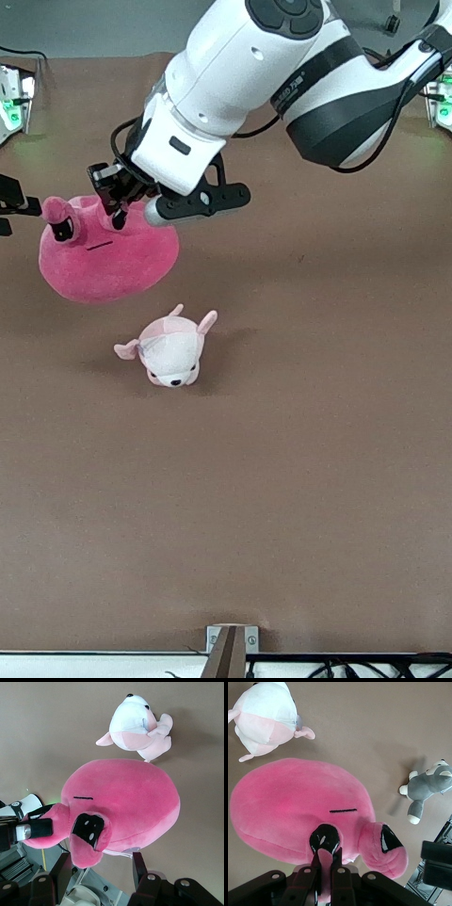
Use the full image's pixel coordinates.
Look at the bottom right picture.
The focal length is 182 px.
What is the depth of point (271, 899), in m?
0.108
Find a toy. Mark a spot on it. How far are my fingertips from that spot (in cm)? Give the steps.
Where the fingertips would meet: at (328, 864), depth ≈ 16.4 cm
Toy: at (296, 808), depth ≈ 18.4 cm
Ahead = object depth - fingertip depth = 18.4 - 16.4 = 2.0 cm
Right of the fingertips ≈ -3.4 cm
Down from the fingertips ≈ -4.9 cm
Total distance = sqrt(ahead^2 + right^2 + down^2) = sqrt(2.0^2 + (-3.4)^2 + (-4.9)^2) = 6.3 cm
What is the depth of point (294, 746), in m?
0.480
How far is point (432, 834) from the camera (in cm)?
103.8
